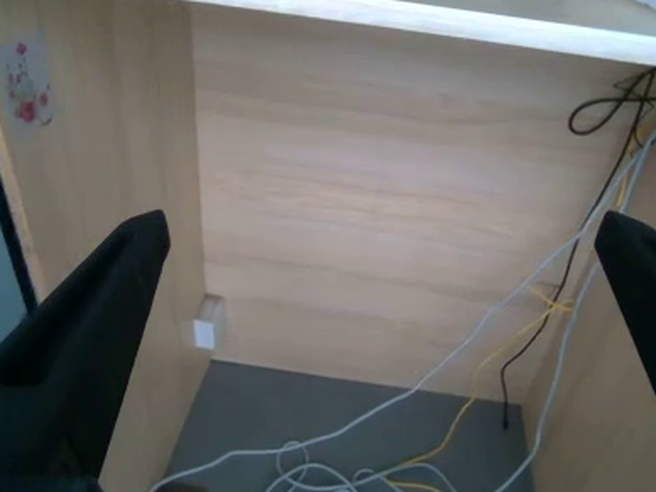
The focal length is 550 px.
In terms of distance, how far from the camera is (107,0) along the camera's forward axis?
1.982 feet

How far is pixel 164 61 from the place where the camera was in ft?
2.53

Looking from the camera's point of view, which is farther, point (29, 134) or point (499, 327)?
point (499, 327)

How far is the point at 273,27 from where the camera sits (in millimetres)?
831

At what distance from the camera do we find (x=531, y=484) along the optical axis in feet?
3.59

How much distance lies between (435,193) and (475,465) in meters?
0.57

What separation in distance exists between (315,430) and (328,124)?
643 mm

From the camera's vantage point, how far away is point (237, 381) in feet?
4.08

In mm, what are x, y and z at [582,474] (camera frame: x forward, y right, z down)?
(912, 426, 386)

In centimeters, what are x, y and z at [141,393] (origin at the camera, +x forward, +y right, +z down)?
(92.2, -31.4, 24.7)

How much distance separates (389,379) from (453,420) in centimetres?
16.8

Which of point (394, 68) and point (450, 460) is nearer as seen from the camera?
point (394, 68)

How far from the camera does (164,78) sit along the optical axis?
782mm

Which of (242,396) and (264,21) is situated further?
(242,396)

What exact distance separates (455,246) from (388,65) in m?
0.36

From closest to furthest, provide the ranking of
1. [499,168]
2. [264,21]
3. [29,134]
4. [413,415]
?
1. [29,134]
2. [264,21]
3. [499,168]
4. [413,415]

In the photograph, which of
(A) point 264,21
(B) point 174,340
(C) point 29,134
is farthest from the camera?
(B) point 174,340

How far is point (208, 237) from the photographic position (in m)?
1.08

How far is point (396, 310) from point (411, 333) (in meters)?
0.07

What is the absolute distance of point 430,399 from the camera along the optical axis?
1.21 m

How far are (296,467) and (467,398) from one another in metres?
0.40

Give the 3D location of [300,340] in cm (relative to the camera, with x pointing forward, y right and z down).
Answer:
(122.3, -6.7, 21.2)

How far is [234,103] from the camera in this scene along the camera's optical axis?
2.973 ft
